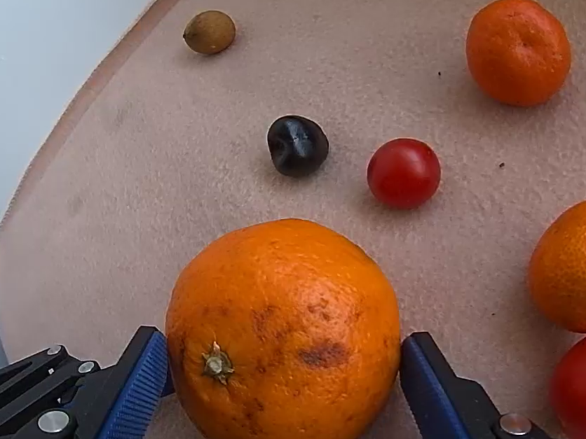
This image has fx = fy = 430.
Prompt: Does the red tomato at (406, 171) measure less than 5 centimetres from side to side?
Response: yes

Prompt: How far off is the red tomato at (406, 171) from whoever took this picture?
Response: 0.138 metres

